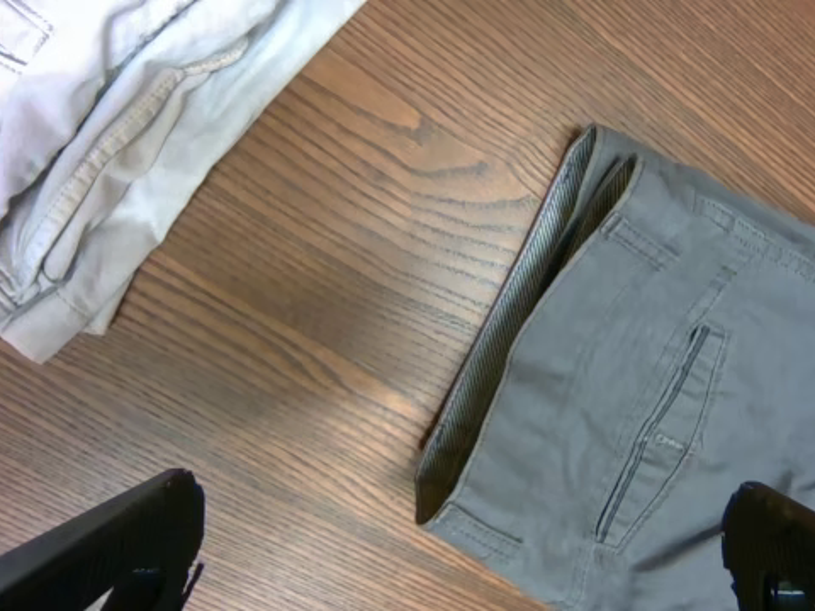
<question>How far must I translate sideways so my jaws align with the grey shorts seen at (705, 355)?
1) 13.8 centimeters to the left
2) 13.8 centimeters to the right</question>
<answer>2</answer>
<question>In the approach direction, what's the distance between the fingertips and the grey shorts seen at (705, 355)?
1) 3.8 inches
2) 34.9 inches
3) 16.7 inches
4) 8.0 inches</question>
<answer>4</answer>
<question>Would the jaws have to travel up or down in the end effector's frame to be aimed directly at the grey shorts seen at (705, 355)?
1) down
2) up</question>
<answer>1</answer>
